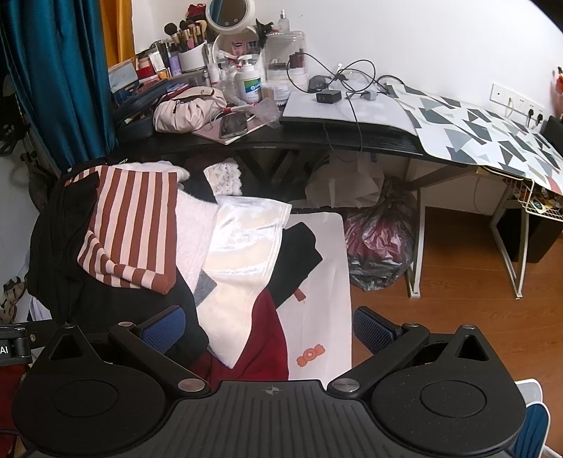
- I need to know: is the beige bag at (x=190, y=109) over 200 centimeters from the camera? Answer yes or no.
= no
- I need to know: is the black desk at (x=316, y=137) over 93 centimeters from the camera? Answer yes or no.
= no
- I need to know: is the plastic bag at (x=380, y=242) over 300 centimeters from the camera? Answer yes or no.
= no
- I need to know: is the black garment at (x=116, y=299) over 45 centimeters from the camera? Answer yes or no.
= no
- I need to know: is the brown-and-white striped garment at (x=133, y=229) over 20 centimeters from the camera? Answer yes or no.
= yes
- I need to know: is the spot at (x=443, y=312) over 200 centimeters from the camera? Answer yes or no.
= no
